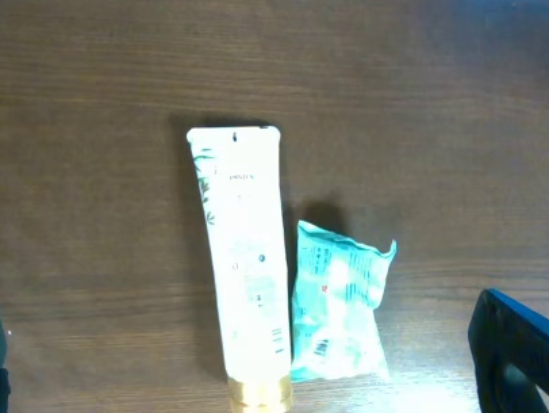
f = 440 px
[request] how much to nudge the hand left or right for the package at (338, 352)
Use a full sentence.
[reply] Lining my fingers up with the package at (338, 352) takes a sideways move of 8.7 centimeters to the right.
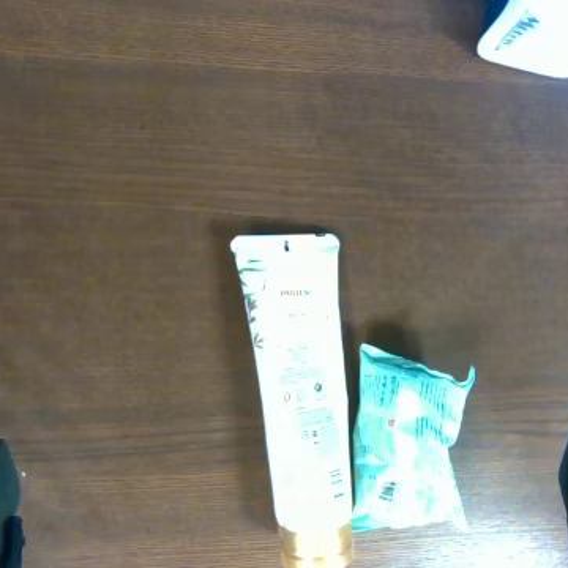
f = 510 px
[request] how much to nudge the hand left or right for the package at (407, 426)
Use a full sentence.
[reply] Lining my fingers up with the package at (407, 426) takes a sideways move of 8.4 centimeters to the right.
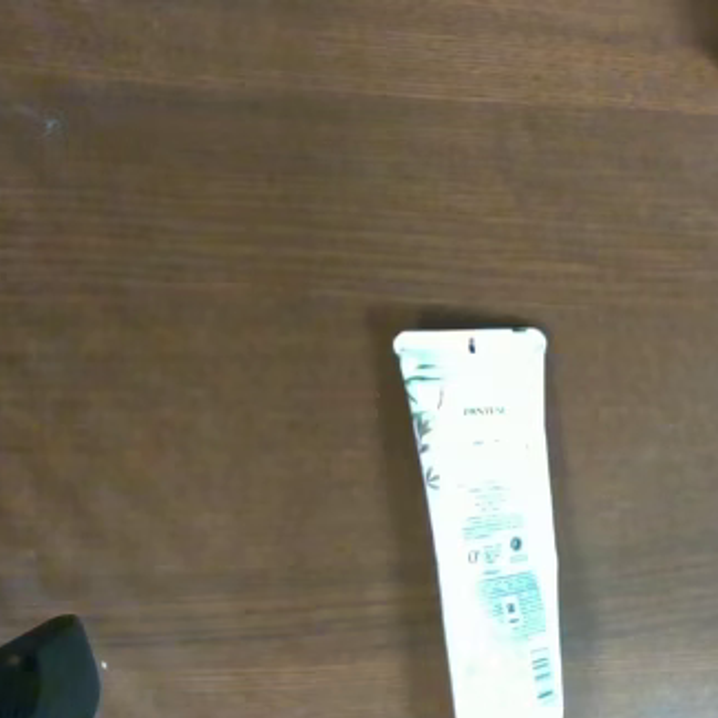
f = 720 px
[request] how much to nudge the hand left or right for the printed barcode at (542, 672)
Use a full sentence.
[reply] Lining my fingers up with the printed barcode at (542, 672) takes a sideways move of 3.7 centimeters to the right.
